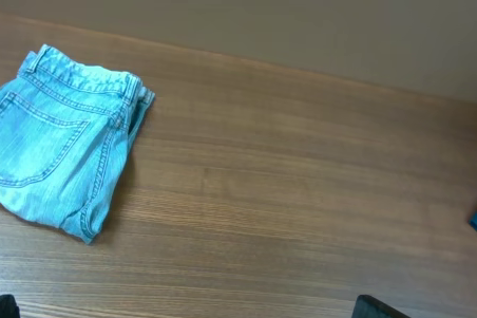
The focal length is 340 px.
the denim @ (32, 152) separation from fingertips ... 41.2 centimeters
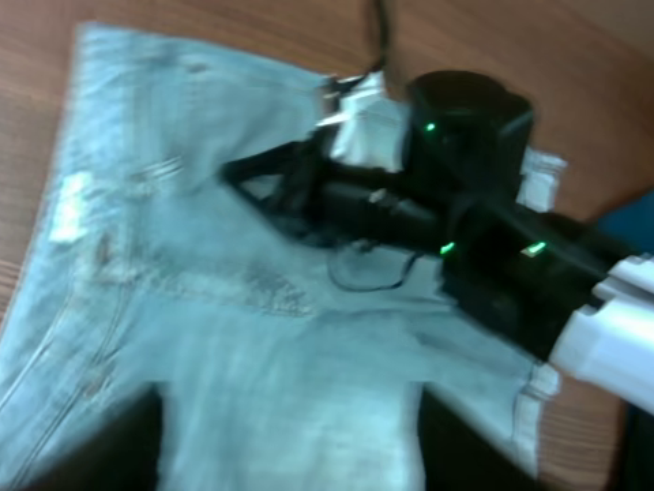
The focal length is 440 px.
the denim @ (170, 295) separation from fingertips ... 28.3 centimeters
